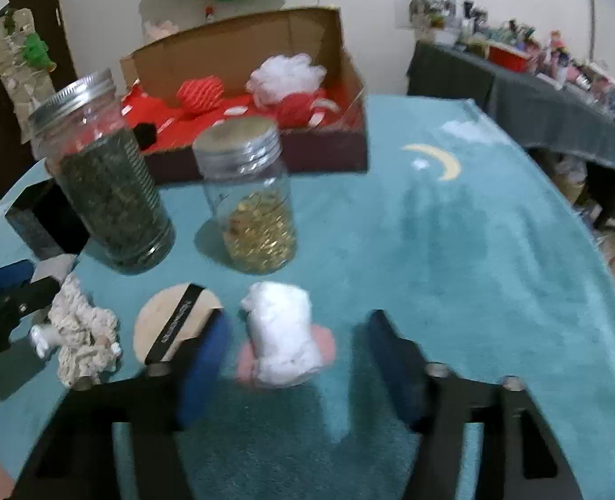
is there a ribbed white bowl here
No.
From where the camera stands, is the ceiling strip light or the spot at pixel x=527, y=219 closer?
I can't see the ceiling strip light here.
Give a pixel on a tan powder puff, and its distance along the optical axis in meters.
x=177, y=321, 0.12 metres
